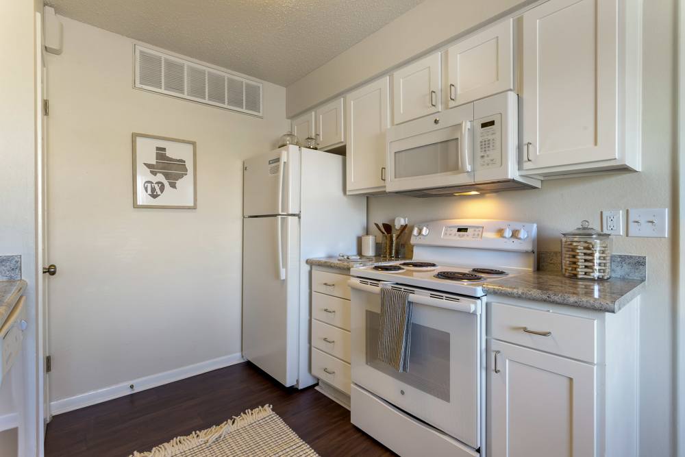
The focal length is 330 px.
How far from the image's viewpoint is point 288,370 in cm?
229

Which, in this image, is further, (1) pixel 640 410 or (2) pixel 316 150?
(2) pixel 316 150

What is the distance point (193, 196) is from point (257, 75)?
1.22 m

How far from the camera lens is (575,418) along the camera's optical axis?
1.11 m

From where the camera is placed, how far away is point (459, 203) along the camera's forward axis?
84.4 inches

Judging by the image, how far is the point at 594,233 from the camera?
1442 mm

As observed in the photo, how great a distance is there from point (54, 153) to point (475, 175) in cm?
252

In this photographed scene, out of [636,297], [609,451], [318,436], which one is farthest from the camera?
[318,436]

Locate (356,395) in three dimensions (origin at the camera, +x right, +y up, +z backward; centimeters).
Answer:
(8, -96, -188)

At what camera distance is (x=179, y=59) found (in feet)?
8.30

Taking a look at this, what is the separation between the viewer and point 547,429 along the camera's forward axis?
1174 millimetres

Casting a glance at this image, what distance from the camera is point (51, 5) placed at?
6.48 ft

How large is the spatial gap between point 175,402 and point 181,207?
1372 millimetres

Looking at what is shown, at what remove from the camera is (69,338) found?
2113 millimetres

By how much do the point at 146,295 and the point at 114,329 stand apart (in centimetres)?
29

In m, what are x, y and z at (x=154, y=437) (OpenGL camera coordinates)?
(-1.05, -1.17, -1.83)

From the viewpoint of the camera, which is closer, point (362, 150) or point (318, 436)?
point (318, 436)

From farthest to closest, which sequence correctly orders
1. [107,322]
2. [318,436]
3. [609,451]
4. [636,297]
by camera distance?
[107,322] > [318,436] > [636,297] > [609,451]

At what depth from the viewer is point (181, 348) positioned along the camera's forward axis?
2.54m

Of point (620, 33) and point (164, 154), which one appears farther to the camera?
point (164, 154)

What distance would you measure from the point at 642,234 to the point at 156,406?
2875mm

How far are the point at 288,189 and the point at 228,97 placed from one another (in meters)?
1.14

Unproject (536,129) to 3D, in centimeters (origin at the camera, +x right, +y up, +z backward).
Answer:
(90, 46, -153)
